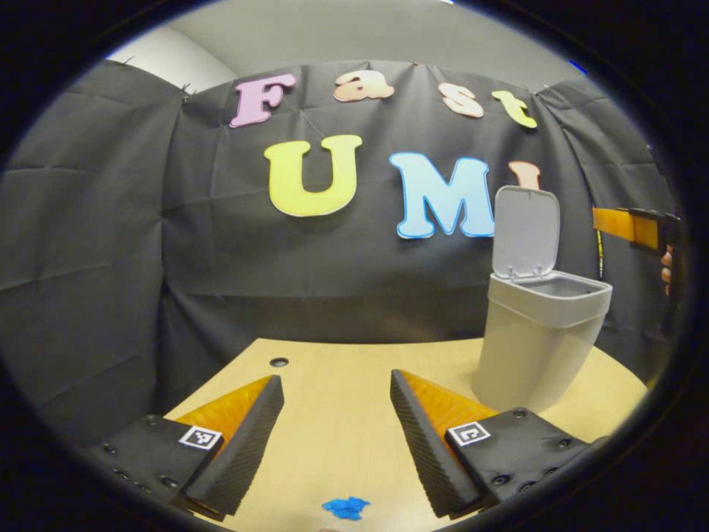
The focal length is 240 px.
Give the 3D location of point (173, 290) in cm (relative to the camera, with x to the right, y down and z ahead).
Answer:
(-75.2, 11.1, 77.6)

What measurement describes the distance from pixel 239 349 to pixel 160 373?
48.1cm

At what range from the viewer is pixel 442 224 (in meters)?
0.733

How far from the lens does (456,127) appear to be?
0.711 meters

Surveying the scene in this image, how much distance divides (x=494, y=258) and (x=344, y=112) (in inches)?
29.76

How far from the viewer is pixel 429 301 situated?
2.504ft

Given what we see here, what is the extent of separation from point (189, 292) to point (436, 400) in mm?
980

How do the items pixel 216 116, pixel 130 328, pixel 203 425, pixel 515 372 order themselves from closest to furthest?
pixel 203 425 < pixel 515 372 < pixel 130 328 < pixel 216 116

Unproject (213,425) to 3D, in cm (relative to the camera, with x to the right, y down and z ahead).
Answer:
(-6.0, 8.2, 6.8)

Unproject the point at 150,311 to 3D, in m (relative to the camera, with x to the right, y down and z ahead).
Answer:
(-0.840, 0.212, 0.691)

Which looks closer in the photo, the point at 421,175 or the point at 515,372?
the point at 515,372

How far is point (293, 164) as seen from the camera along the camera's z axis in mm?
724

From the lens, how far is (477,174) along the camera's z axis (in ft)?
2.328

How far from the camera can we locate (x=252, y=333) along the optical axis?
2.622 ft

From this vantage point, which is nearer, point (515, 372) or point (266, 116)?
point (515, 372)

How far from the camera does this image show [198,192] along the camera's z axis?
735 millimetres

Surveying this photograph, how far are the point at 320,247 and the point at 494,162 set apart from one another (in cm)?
76.9

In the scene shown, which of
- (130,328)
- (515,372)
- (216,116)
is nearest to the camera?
(515,372)

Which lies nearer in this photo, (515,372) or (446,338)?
(515,372)

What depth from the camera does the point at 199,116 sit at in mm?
699

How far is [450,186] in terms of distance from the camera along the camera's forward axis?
71.7 centimetres

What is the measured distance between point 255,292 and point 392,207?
0.574 metres

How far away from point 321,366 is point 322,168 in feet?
2.331
